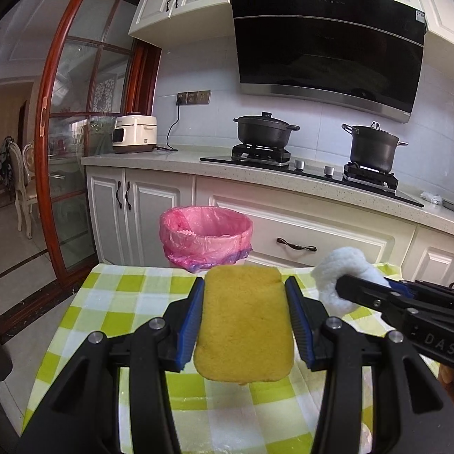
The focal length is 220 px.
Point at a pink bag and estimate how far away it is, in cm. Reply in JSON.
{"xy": [199, 237], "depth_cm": 45.5}
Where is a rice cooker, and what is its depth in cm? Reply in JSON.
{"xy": [135, 133], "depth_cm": 100.9}
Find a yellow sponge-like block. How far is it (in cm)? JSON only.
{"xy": [246, 338], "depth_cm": 9.7}
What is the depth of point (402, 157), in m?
0.896
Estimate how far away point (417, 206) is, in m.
0.507
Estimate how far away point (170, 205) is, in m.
0.785
